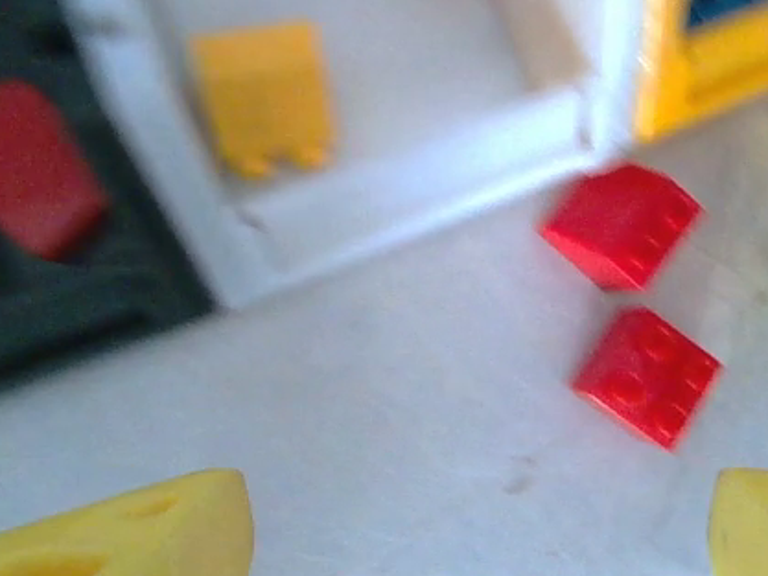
<question>Pretend the robot grabs the black bin at (x=6, y=324) and brings it to the white bin at (x=505, y=161). Does the gripper carry it left or right in the frame?
Options: left | right</question>
<answer>right</answer>
<question>Up or down: where is the black bin at (x=6, y=324) in the image relative to the white bin at (x=505, y=161)?
Options: down | up</question>
<answer>down</answer>
